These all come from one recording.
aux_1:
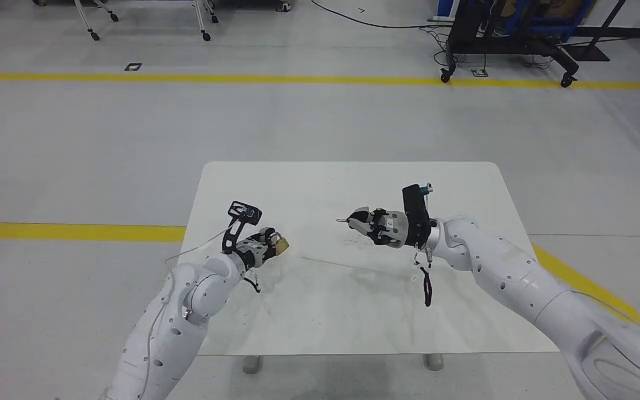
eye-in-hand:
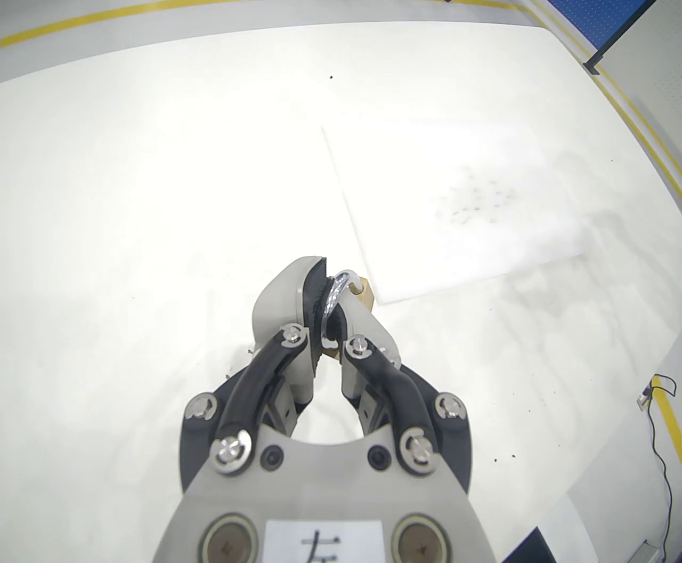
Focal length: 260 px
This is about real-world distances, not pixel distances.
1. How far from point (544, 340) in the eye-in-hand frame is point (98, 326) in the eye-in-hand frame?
15.8in
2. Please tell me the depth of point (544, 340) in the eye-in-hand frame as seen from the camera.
10.1in
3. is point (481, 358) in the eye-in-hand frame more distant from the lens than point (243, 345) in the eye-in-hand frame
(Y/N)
Y
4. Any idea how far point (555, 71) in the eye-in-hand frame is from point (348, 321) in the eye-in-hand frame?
25.2in
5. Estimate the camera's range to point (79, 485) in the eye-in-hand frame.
6.0in
